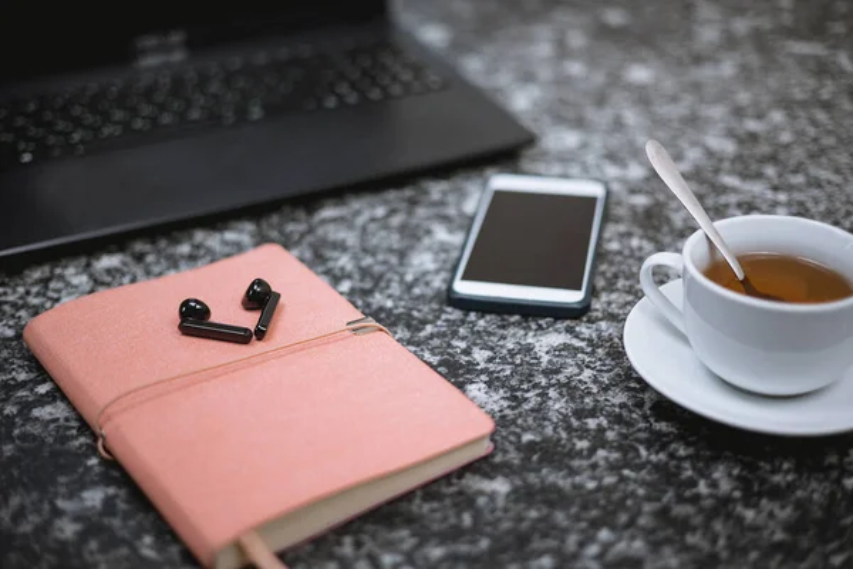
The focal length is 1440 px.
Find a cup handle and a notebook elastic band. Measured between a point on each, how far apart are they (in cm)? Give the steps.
Cup handle: at (657, 292), depth ≈ 67.4 cm
Notebook elastic band: at (351, 327), depth ≈ 68.4 cm
Gap in the image plane ≈ 14.5 cm
Depth gap = 68.4 - 67.4 = 1.0 cm
Straight-line distance = sqrt(gap in the image plane^2 + depth gap^2) = sqrt(14.5^2 + 1.0^2) = 14.5 cm
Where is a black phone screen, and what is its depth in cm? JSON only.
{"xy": [533, 241], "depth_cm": 76.6}
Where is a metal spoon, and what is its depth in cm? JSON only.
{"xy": [697, 212], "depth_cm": 65.7}
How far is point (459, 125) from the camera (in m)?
0.881
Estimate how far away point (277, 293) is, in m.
0.705
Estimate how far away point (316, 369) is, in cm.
65.6
